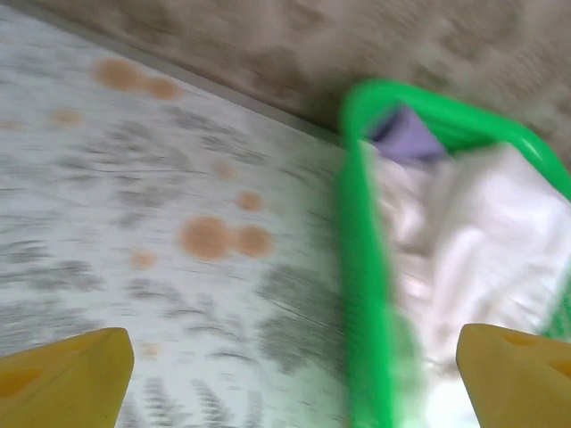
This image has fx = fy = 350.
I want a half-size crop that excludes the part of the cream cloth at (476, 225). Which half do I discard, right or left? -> Right
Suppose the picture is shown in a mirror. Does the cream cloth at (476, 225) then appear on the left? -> Yes
